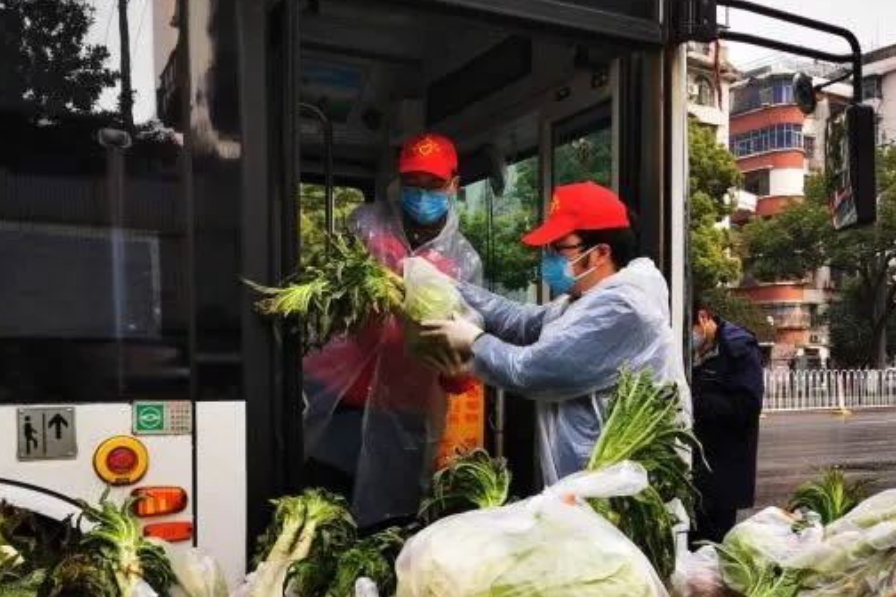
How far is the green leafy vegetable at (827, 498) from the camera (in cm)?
313.7
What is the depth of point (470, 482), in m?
2.66
